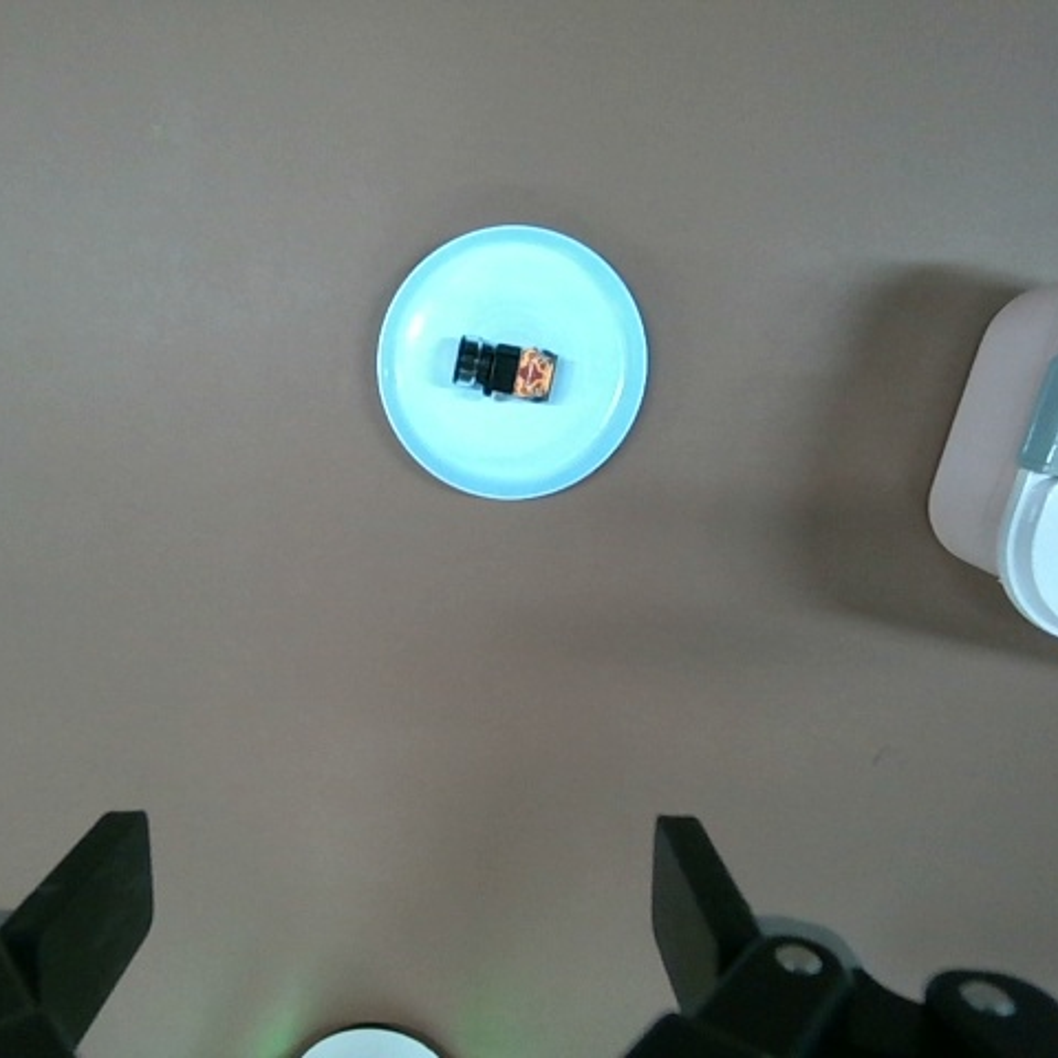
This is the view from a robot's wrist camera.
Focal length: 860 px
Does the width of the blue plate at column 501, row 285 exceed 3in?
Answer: Yes
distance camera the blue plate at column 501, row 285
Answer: Roughly 23.0in.
